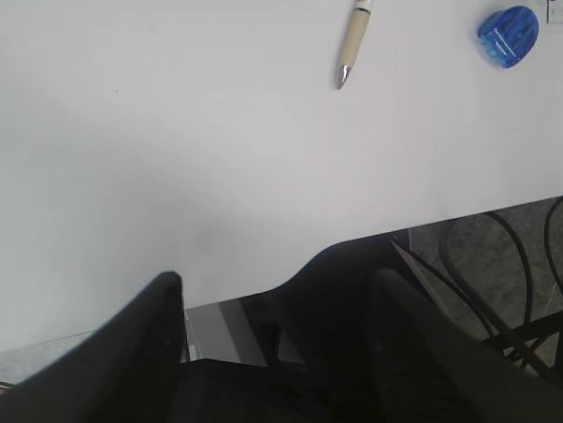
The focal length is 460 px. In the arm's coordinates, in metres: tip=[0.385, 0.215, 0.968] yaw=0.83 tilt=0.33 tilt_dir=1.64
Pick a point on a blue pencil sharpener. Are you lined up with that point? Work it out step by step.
Blue pencil sharpener: pixel (508, 35)
Going straight down, the gripper lands at: (205, 192)
Gap right in the image ≈ 0.218 m
Gap up in the image ≈ 0.111 m
Image right, in the arm's axes = (cos(yaw), sin(yaw)) = (cos(0.83), sin(0.83)) = (0.675, 0.738)
Image up, in the arm's axes = (-sin(yaw), cos(yaw)) = (-0.738, 0.675)
Move = gap right × image right + gap up × image up = 0.218 × (0.675, 0.738) + 0.111 × (-0.738, 0.675) = (0.065, 0.236) m
Goal = tip + move = (0.385, 0.215) + (0.065, 0.236) = (0.450, 0.451) m
Length of the move = √(0.065² + 0.236²) = 0.245 m
Lined up (within 0.02 m)? 0.245 ≥ 0.02, so no
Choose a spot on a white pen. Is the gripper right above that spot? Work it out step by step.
White pen: pixel (360, 16)
Going straight down, the gripper lands at: (205, 192)
Gap right in the image ≈ 0.105 m
Gap up in the image ≈ 0.119 m
Image right, in the arm's axes = (cos(yaw), sin(yaw)) = (cos(0.83), sin(0.83)) = (0.675, 0.738)
Image up, in the arm's axes = (-sin(yaw), cos(yaw)) = (-0.738, 0.675)
Move = gap right × image right + gap up × image up = 0.105 × (0.675, 0.738) + 0.119 × (-0.738, 0.675) = (-0.017, 0.158) m
Goal = tip + move = (0.385, 0.215) + (-0.017, 0.158) = (0.368, 0.373) m
Length of the move = √((-0.017)² + 0.158²) = 0.159 m
Lined up (within 0.02 m)? 0.159 ≥ 0.02, so no
